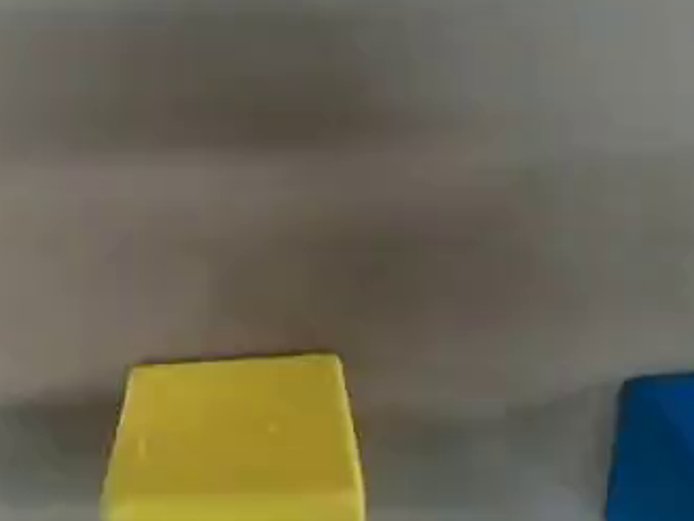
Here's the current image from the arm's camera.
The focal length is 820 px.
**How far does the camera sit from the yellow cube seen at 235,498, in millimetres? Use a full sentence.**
From the viewpoint of this photo, the yellow cube seen at 235,498 is 143 millimetres away.

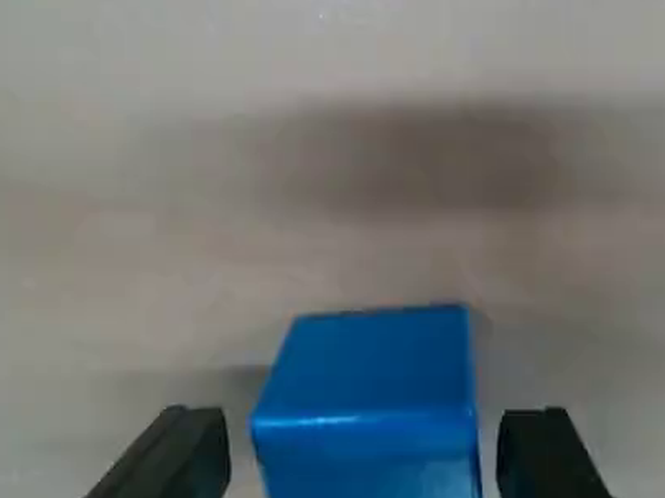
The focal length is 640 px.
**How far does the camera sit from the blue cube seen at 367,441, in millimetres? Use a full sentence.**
From the viewpoint of this photo, the blue cube seen at 367,441 is 135 millimetres away.

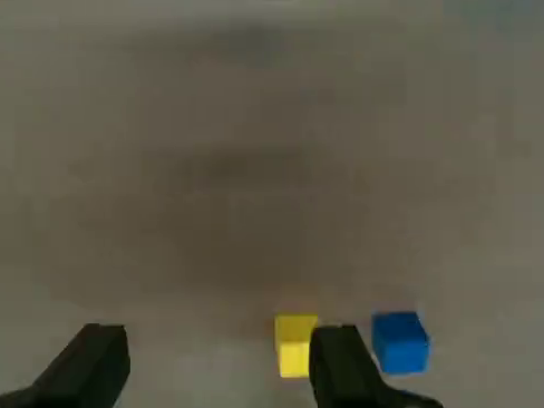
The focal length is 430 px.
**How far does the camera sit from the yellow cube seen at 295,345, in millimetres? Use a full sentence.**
From the viewpoint of this photo, the yellow cube seen at 295,345 is 468 millimetres away.

